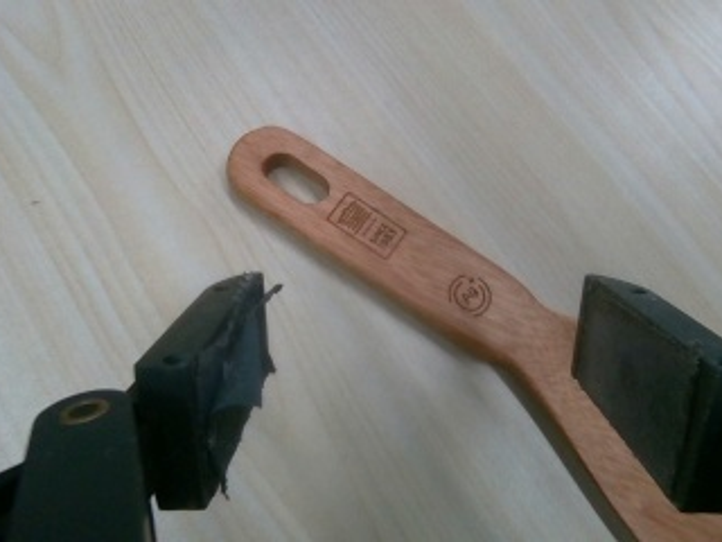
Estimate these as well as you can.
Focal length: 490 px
> Which is more close to camera, the surface at (235,321) or the spatula handle at pixel (395,242)?
The surface at (235,321).
> Tell me the distance between the camera and the surface at (242,89).
16 centimetres.
> Distance from the surface at (32,409) to the spatula handle at pixel (395,242)?
10 centimetres.
> distance from camera to the surface at (64,129)?
15 centimetres.
> Tell me the distance between the camera and the surface at (32,409).
12 centimetres.
> How far are the surface at (556,504) and the surface at (623,459) from each other?
2 centimetres.
> From where this photo was taken, how far away is the surface at (623,459)?
13 centimetres.
> Give me the range from the camera to the surface at (556,504).
13 centimetres.
